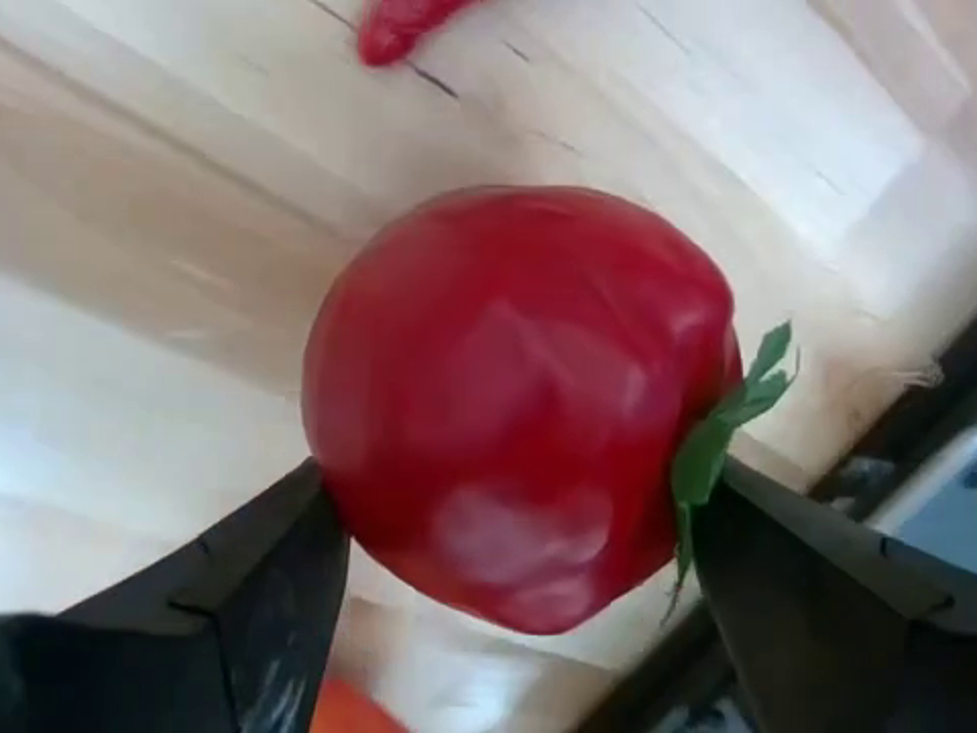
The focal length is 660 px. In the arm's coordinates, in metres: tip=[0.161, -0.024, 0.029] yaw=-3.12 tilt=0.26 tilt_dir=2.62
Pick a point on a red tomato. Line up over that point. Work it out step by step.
Red tomato: at (522, 359)
Where the gripper would land: (519, 482)
Offset right in the image ≈ -0.006 m
Offset up in the image ≈ 0.032 m
Image right, in the arm's axes = (cos(yaw), sin(yaw)) = (cos(-3.12), sin(-3.12)) = (-1.000, -0.022)
Image up, in the arm's axes = (-sin(yaw), cos(yaw)) = (0.022, -1.000)
Move = offset right × image right + offset up × image up = -0.006 × (-1.000, -0.022) + 0.032 × (0.022, -1.000) = (0.007, -0.032) m
Goal = tip + move = (0.161, -0.024) + (0.007, -0.032) = (0.168, -0.056) m
Length of the move = √(0.007² + (-0.032)²) = 0.033 m
Lined up to begin with (within 0.02 m)? 0.033 ≥ 0.02, so no
